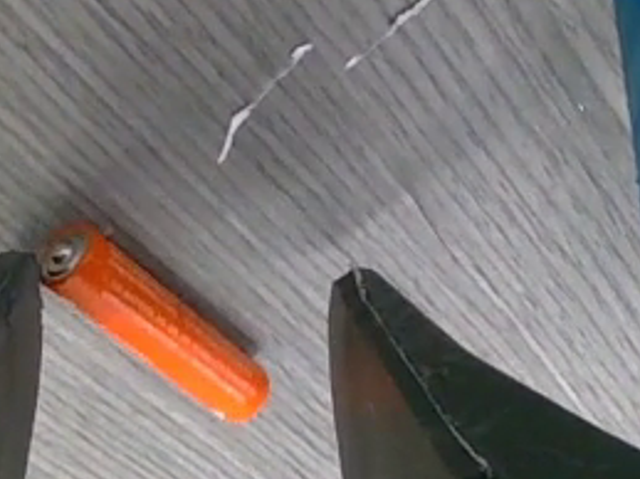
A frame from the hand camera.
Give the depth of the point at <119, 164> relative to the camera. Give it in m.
0.142 meters.
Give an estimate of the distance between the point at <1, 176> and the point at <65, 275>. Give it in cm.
1.7 centimeters.
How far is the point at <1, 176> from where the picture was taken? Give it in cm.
13.9 centimeters.
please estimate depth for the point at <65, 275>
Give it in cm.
14.6 centimeters.
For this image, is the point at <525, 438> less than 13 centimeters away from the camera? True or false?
True.
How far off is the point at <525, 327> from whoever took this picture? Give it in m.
0.186 meters.
